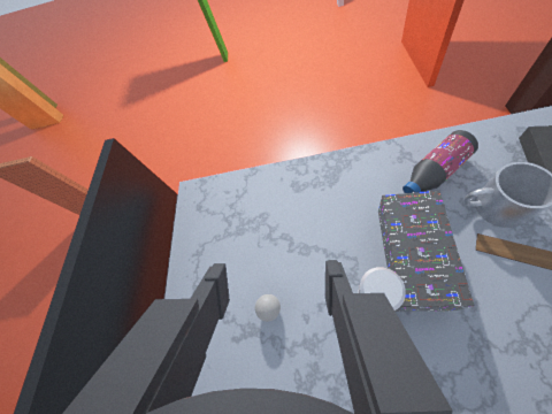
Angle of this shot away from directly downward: 31 deg
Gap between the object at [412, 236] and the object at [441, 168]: 0.010 meters
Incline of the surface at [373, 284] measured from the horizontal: 0 deg
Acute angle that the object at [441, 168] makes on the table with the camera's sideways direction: 38 deg
